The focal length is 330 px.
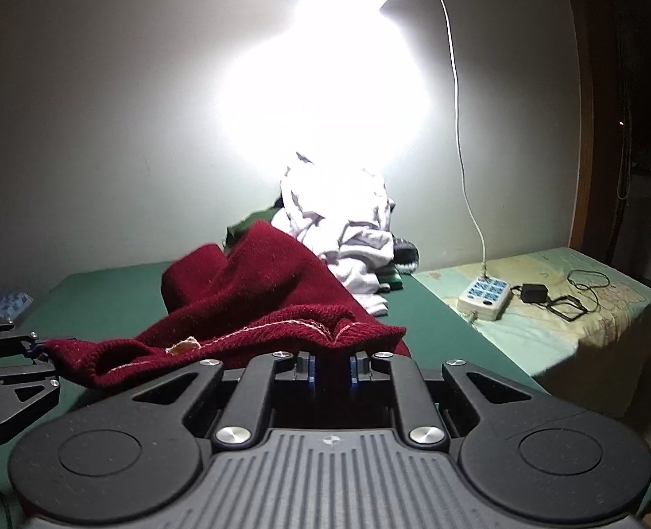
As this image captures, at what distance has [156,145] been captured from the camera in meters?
0.626

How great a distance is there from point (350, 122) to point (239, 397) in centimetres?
75.6

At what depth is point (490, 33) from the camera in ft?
2.361

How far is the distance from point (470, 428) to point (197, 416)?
0.062m

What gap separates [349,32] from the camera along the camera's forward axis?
643mm

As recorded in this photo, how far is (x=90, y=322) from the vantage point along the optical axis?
1.459ft

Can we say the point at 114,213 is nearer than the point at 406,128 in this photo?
Yes

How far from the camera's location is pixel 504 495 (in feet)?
0.120

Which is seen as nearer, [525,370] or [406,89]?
[525,370]

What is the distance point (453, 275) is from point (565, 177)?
67.2 centimetres

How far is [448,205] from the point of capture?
876 millimetres

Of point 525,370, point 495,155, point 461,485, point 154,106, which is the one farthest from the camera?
point 495,155

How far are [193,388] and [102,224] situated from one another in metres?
0.766

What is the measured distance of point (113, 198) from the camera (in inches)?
24.96

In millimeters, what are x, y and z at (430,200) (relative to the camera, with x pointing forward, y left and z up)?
(853, -286, 176)

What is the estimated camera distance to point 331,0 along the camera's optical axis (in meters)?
0.583

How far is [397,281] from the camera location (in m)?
0.530

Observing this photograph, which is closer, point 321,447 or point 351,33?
point 321,447

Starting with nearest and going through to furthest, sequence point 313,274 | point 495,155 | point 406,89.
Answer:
point 313,274 < point 406,89 < point 495,155

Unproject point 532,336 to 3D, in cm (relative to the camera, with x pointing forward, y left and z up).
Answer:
(57.1, -42.7, -15.3)

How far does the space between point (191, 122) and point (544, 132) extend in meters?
1.095

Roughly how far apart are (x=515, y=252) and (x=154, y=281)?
42.94 inches

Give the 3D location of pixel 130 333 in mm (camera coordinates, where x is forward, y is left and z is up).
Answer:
(423, 293, -105)
